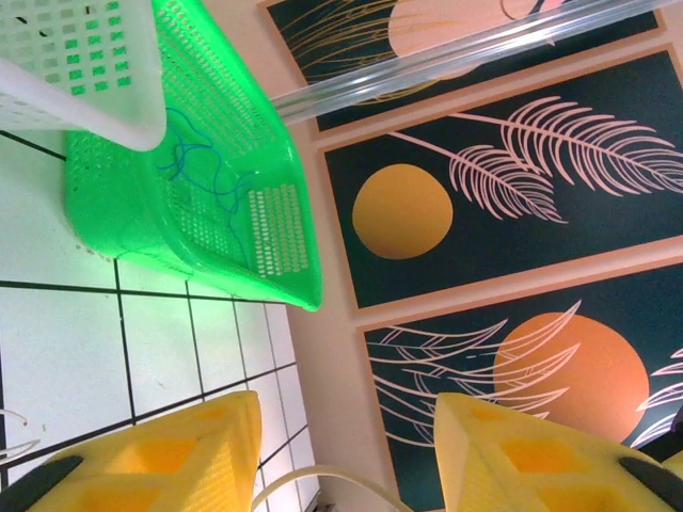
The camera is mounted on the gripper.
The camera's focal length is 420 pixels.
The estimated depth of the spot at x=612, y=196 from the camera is 27.2 inches.
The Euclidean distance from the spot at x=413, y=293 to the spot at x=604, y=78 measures 19.4 inches.
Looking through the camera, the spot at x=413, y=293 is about 29.4 inches away.
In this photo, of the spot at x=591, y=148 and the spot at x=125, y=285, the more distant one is the spot at x=591, y=148.
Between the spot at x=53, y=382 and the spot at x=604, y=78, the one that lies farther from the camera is the spot at x=604, y=78.
